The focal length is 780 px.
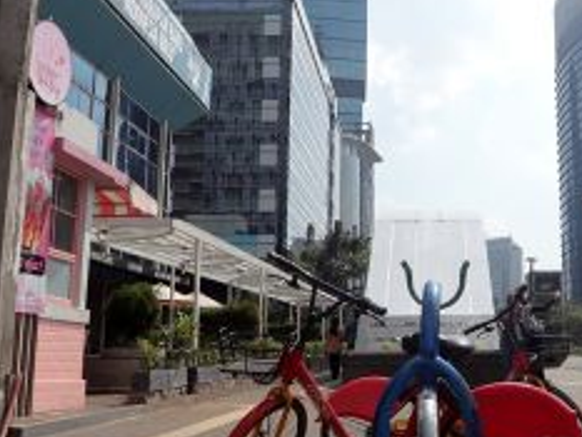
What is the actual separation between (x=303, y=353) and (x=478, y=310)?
7173mm

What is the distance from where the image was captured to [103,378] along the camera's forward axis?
16.6 meters

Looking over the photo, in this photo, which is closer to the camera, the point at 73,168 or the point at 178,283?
the point at 73,168

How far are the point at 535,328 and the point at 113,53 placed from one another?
16.2 m

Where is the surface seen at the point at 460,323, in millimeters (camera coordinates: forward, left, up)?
(10361, -2322, -1432)

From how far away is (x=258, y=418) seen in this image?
4184 millimetres

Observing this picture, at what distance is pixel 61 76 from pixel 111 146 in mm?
13559

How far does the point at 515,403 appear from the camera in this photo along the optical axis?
3.93 metres

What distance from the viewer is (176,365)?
14873 millimetres

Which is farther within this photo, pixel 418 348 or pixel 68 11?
pixel 68 11

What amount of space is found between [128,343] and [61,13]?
6.73m

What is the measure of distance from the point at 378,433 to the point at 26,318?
7372 millimetres

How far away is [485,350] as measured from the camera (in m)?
9.57

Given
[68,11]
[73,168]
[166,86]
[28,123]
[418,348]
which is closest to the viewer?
[418,348]

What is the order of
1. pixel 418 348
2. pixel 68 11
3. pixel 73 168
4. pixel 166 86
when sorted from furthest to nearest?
pixel 166 86 > pixel 68 11 > pixel 73 168 > pixel 418 348

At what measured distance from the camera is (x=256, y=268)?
74.5 feet

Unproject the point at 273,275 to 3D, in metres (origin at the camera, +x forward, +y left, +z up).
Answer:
(26.71, 0.46, -1.98)

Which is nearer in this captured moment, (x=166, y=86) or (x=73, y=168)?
(x=73, y=168)

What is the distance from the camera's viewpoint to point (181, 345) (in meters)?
16.5

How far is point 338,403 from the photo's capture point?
4709 mm

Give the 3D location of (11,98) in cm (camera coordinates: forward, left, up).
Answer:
(919, 290, 124)

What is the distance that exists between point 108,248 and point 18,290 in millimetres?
10726

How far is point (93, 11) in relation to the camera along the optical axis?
16.9 metres
